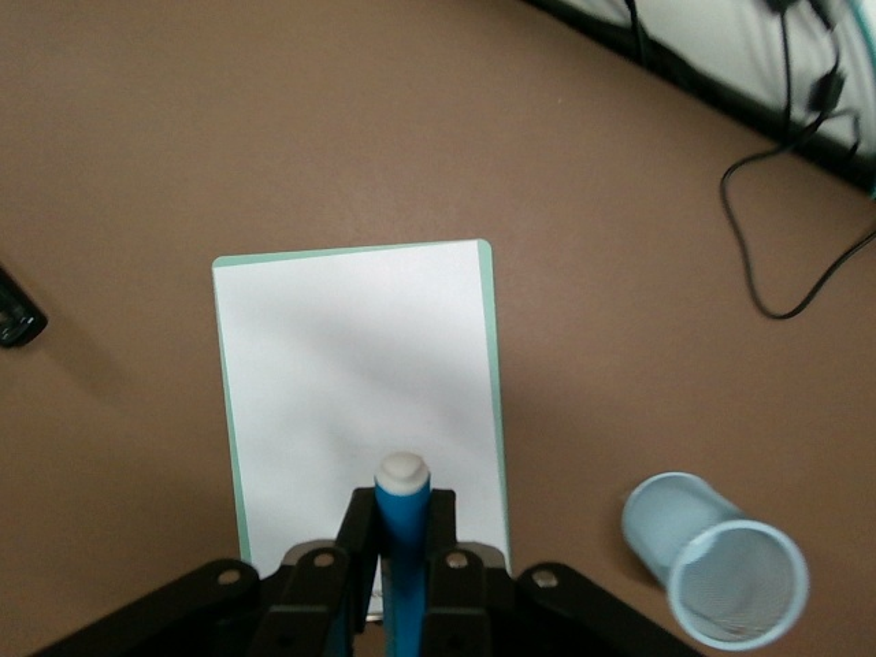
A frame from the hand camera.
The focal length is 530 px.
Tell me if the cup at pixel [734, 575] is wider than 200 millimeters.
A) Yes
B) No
B
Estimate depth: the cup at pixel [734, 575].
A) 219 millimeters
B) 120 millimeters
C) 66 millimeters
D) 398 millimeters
D
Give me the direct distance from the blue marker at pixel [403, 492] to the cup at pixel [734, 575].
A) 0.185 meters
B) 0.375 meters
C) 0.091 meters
B
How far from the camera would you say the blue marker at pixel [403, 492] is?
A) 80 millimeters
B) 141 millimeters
B
